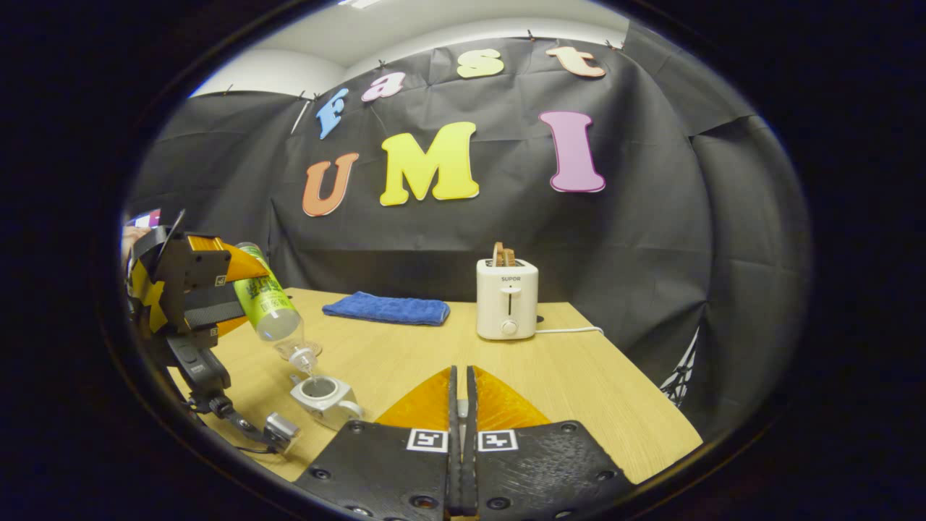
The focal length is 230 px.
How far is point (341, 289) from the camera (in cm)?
78.2
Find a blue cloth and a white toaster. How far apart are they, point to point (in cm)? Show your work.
Blue cloth: pixel (364, 306), depth ≈ 58.7 cm
White toaster: pixel (506, 284), depth ≈ 42.1 cm
Gap in the image plane ≈ 36.5 cm
Depth gap = 58.7 - 42.1 = 16.6 cm
Total distance = sqrt(gap in the image plane^2 + depth gap^2) = sqrt(36.5^2 + 16.6^2) = 40.1 cm
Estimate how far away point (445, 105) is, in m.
0.62
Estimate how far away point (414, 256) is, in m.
0.69
